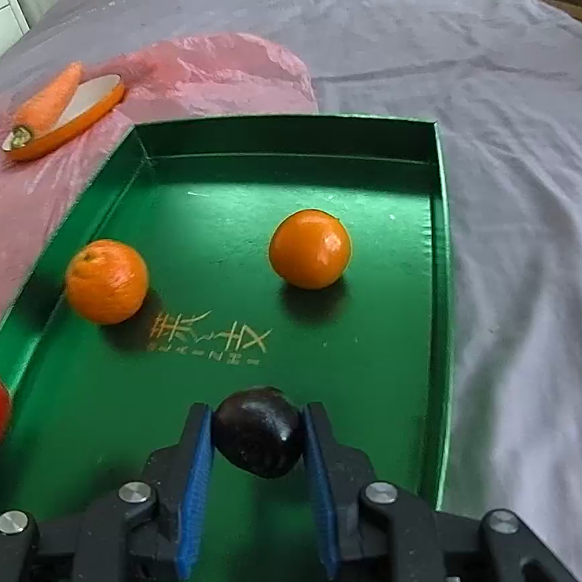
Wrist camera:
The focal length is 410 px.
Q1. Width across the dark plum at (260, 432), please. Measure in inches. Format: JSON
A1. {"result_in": 1.1}

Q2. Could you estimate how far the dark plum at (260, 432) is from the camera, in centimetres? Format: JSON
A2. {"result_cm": 10.9}

